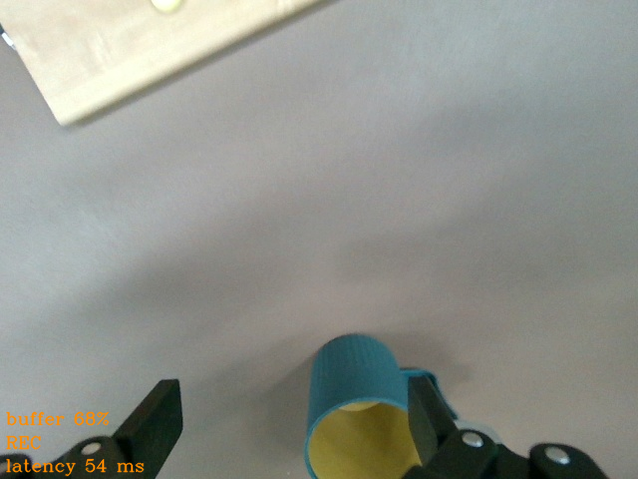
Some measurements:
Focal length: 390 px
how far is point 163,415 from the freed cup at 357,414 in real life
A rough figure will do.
about 0.22 meters
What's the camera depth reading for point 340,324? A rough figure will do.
about 0.32 meters
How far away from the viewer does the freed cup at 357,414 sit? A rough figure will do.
about 0.32 meters
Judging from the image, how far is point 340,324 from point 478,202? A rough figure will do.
about 0.15 meters
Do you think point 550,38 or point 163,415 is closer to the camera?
point 163,415
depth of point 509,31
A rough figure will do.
about 0.28 meters
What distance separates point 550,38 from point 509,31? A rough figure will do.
about 0.03 meters
